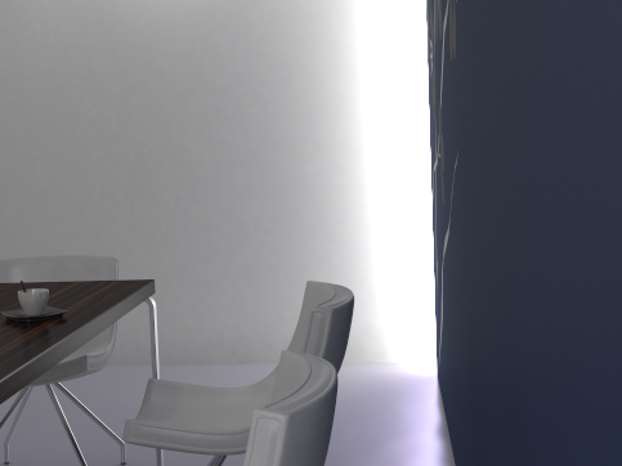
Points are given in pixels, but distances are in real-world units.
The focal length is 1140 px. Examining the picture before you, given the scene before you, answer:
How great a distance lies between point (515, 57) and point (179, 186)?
4366 mm

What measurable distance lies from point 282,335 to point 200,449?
3.22m

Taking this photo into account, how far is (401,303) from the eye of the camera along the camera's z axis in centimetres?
607

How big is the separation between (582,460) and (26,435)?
12.5ft

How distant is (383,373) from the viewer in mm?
5829

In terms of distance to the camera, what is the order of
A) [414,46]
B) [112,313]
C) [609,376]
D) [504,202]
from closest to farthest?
[609,376]
[504,202]
[112,313]
[414,46]

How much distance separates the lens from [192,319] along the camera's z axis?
615 cm

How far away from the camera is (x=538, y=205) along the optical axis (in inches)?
64.0

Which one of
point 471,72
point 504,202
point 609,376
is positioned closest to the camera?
point 609,376

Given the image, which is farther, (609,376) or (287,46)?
(287,46)

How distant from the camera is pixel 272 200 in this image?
6.06m

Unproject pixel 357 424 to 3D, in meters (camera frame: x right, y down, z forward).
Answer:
(0.19, 0.80, 4.86)

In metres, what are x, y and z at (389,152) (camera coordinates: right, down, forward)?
(0.40, -0.42, 6.00)

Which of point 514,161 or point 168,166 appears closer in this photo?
point 514,161

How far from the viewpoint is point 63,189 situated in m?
6.13

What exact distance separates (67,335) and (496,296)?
1006 mm

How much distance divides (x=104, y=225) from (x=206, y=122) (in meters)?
0.79

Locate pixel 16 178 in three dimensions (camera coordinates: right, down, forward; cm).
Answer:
(-162, -30, 614)

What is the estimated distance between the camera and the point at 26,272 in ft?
14.1

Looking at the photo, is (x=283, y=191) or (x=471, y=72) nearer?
(x=471, y=72)

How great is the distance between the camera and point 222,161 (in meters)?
6.06

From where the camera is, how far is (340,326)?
9.65 ft

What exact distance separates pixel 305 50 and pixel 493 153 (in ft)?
12.5
